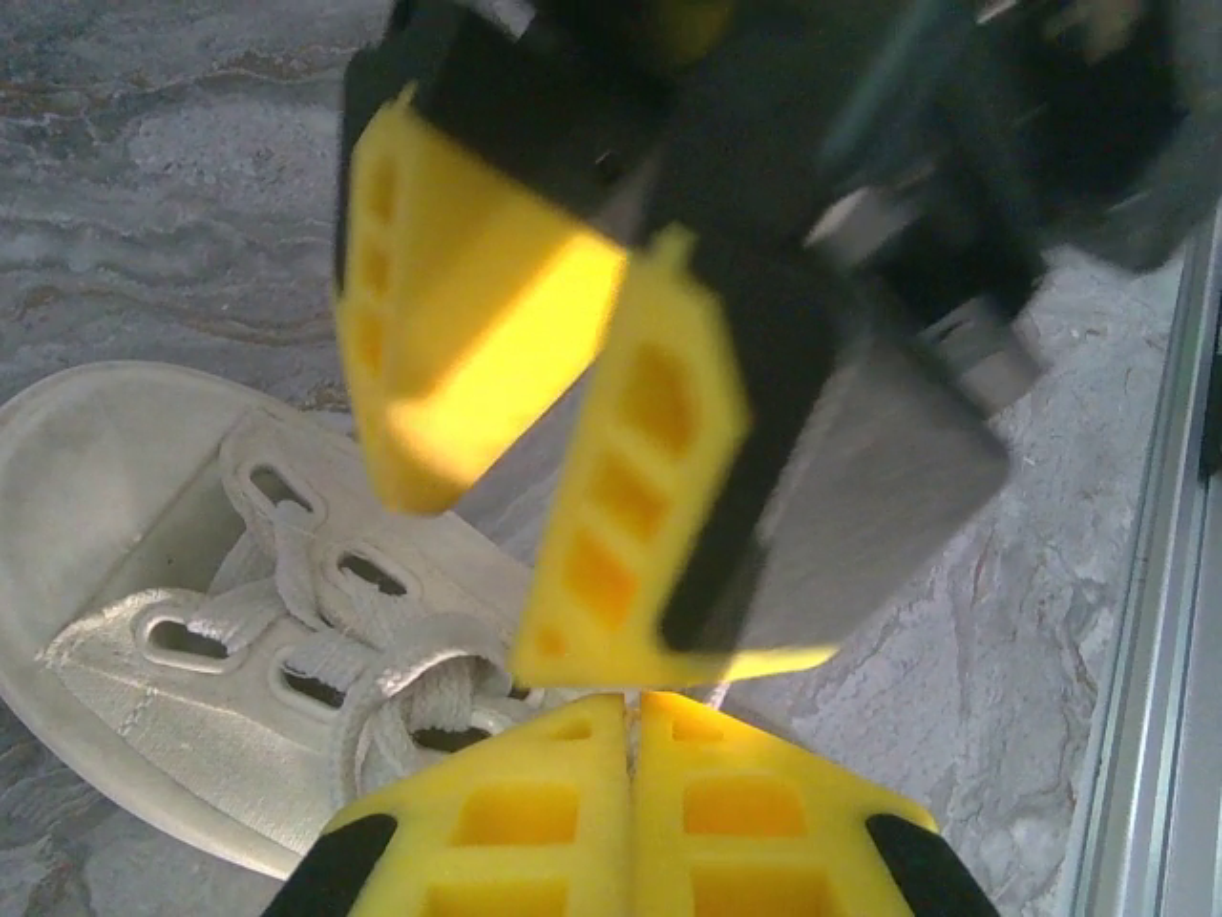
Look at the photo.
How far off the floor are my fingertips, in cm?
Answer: 13.8
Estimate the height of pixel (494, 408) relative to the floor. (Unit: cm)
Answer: 11.5
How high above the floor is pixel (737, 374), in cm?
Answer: 18.3
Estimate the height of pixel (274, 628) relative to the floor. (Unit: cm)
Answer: 5.7
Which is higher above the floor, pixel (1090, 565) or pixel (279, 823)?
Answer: pixel (279, 823)
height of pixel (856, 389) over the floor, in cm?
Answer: 18.9
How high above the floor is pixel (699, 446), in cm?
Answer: 17.6
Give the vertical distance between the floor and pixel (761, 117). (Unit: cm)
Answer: 19.4
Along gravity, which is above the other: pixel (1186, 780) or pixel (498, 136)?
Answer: pixel (498, 136)
